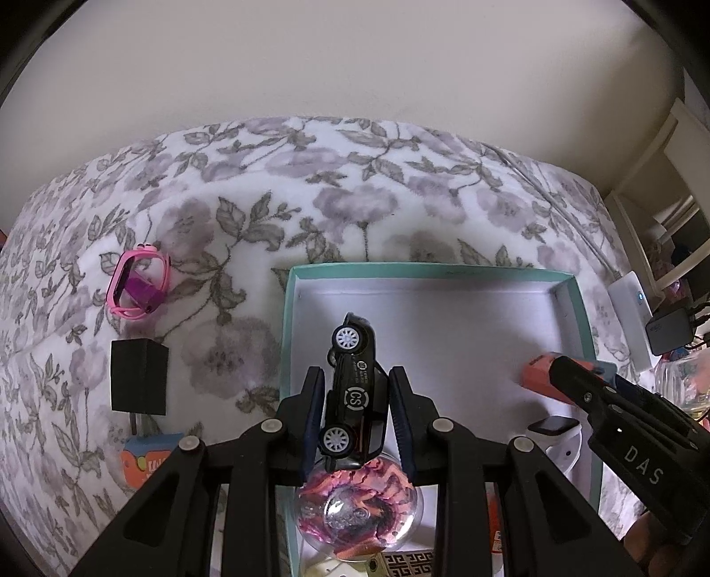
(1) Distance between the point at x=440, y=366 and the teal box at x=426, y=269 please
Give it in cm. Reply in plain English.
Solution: I get 6.6 centimetres.
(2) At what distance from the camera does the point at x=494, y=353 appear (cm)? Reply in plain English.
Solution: The point at x=494, y=353 sits about 17.9 centimetres away.
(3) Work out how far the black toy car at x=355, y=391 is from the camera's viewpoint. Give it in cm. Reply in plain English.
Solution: It's about 10.7 centimetres away.
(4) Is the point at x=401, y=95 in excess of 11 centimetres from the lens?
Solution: yep
